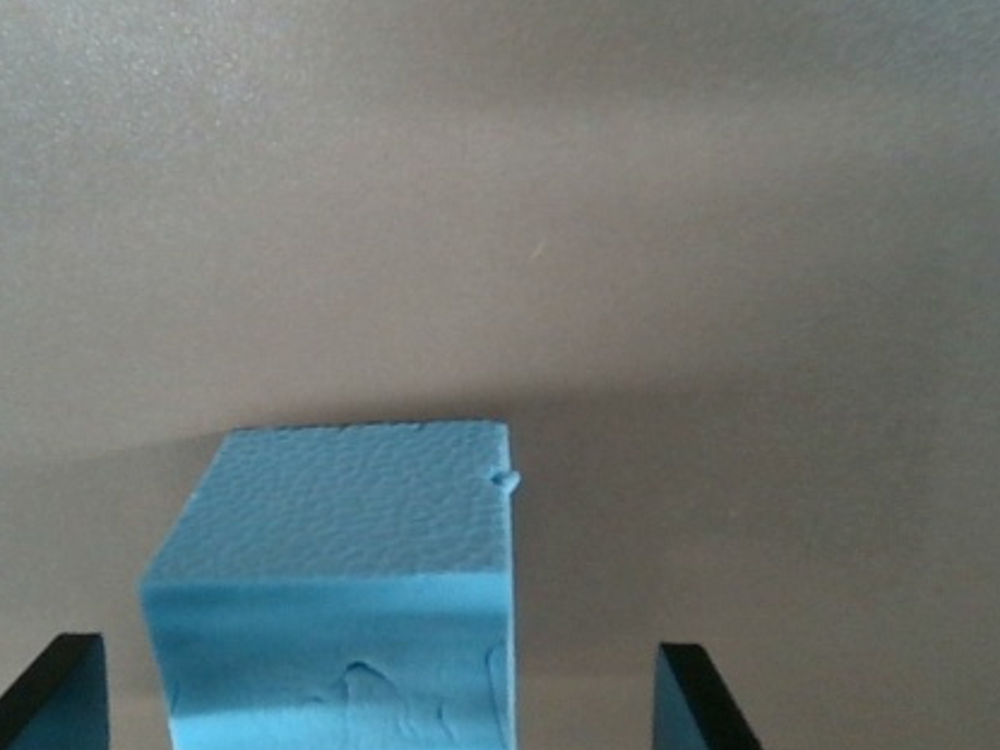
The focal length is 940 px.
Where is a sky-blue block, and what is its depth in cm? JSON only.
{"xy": [328, 587], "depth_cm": 13.6}
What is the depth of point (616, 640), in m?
0.204
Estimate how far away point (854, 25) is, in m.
0.162
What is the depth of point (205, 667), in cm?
14.1
